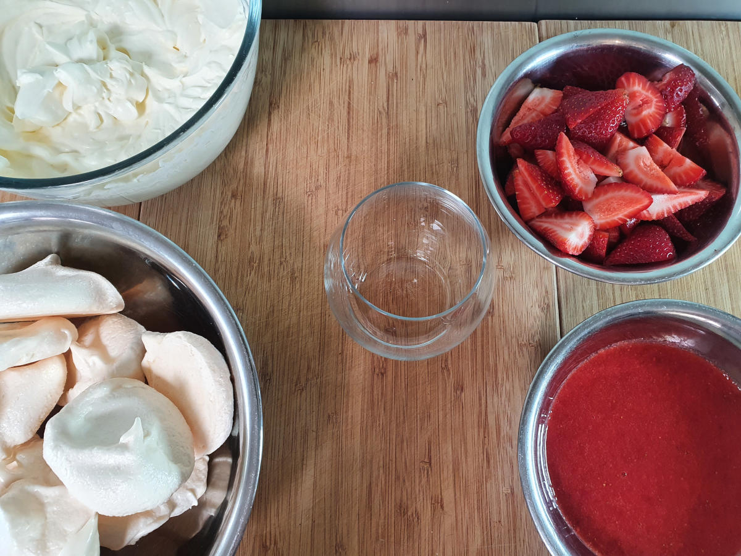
Before I pick it up, is the broken meringue piece at (119, 448) wider than 10 centimeters? Write 1 for yes and 0 for no. 0
Jaw opening for the glass rim at (455, 199) (cm)? No need to be exact. 7 centimeters
How wide does the clear glass tumbler at (409, 272) measure (cm)? No need to be exact. 9 centimeters
The chopped strawberry at (643, 247) — how long is it (cm)? No need to be exact. 4 centimeters
How far is the glass rim at (455, 199) from where the picture was taken (cm)? No need to be exact. 42 centimeters
